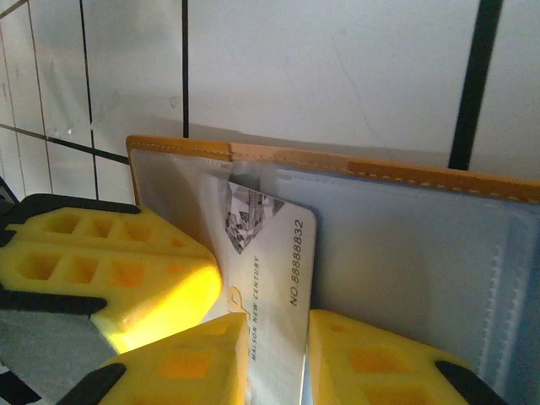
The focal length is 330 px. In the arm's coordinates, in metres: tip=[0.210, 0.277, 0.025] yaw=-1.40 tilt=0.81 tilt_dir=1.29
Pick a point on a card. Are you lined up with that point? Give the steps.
Card: at (270, 254)
Going straight down, the gripper lands at: (291, 321)
Offset right in the image ≈ -0.007 m
Offset up in the image ≈ 0.018 m
Image right, in the arm's axes = (cos(yaw), sin(yaw)) = (cos(-1.40), sin(-1.40)) = (0.170, -0.985)
Image up, in the arm's axes = (-sin(yaw), cos(yaw)) = (0.985, 0.170)
Move = offset right × image right + offset up × image up = -0.007 × (0.170, -0.985) + 0.018 × (0.985, 0.170) = (0.017, 0.010) m
Target = tip + move = (0.210, 0.277) + (0.017, 0.010) = (0.227, 0.287) m
Length of the move = √(0.017² + 0.010²) = 0.01972 m
Lined up (within 0.02 m)? 0.01972 < 0.02, so yes
